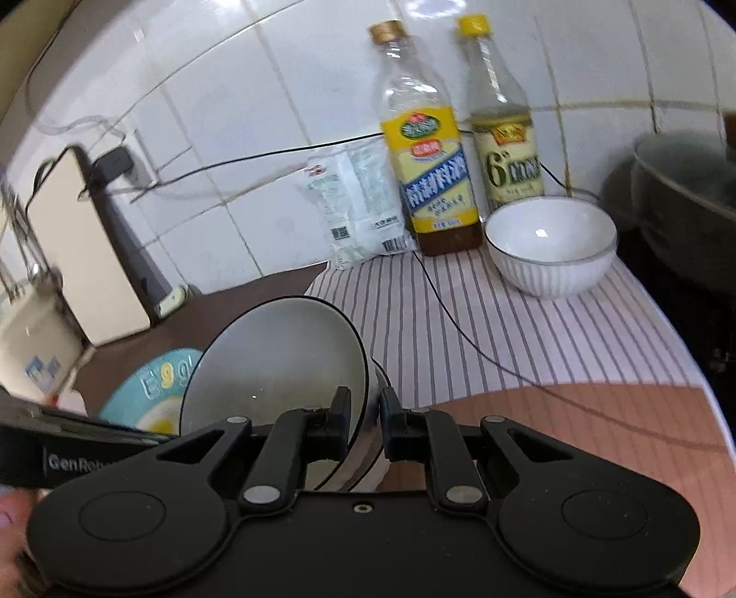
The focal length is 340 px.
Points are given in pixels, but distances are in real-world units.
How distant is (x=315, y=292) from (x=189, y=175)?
255mm

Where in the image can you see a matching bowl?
[382,382]

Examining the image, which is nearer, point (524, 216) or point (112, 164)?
point (524, 216)

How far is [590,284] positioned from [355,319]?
22.0 cm

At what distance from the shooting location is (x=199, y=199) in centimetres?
43.7

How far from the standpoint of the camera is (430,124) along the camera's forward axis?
0.286 meters

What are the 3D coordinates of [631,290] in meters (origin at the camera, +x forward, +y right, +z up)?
(0.230, 0.239, 0.023)

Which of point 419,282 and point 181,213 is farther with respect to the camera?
point 181,213

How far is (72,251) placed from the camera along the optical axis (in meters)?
0.471

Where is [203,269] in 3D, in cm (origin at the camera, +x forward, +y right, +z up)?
(51.8, -25.6, 7.7)

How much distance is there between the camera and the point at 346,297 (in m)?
0.373

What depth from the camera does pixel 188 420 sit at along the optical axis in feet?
0.536

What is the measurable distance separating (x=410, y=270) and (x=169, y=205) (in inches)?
14.68

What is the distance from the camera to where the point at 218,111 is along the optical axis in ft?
1.157

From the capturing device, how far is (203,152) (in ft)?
1.283

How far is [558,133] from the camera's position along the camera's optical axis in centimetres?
32.0

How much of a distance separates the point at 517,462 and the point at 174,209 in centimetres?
53.6

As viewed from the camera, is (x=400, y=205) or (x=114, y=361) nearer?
(x=400, y=205)
